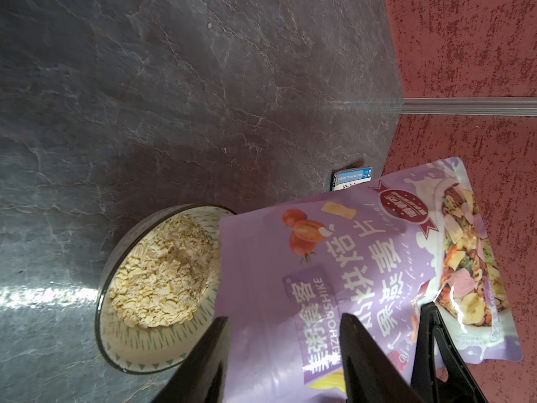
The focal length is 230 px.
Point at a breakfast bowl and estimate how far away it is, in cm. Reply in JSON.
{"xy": [143, 346], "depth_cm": 16.4}
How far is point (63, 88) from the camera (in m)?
0.14
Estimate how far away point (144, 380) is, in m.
0.22
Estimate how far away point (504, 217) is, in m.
0.57
